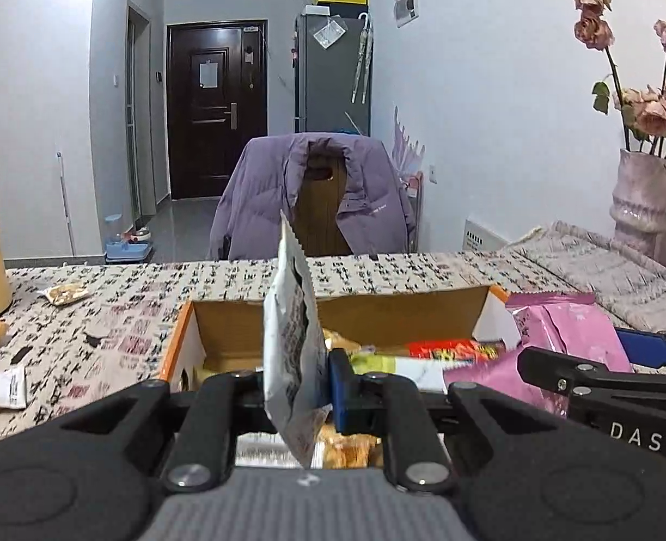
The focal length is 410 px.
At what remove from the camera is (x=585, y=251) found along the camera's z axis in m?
0.720

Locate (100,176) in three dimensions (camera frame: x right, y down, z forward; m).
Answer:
(-1.612, -0.651, 2.451)

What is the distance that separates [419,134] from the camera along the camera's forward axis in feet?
6.877

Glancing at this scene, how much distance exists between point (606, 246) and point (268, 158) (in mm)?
946

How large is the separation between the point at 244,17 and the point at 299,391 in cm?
490.2

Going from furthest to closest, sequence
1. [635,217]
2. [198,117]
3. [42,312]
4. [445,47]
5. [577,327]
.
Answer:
[198,117] > [445,47] > [635,217] > [42,312] > [577,327]

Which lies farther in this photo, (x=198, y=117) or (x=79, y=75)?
(x=198, y=117)

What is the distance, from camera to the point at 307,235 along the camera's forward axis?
1259 mm

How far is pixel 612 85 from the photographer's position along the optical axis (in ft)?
2.553

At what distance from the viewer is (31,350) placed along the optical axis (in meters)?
0.380

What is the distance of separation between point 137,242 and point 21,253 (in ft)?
3.065

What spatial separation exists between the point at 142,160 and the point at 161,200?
783 mm

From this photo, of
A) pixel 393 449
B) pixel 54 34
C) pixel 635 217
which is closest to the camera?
pixel 393 449

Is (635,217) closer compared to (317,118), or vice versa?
(635,217)

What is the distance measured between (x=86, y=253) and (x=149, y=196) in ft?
4.660

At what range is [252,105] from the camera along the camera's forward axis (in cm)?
437.0

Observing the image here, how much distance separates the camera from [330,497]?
0.055 m

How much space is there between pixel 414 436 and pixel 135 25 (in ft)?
13.884

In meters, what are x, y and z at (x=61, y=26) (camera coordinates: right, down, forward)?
(-1.765, -1.599, 1.872)

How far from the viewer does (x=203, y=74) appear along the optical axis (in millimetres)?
4115

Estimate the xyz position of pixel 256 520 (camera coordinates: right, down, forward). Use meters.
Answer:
(-0.010, 0.035, 0.049)

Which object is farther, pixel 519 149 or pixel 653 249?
pixel 519 149

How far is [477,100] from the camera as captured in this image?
1.462 m
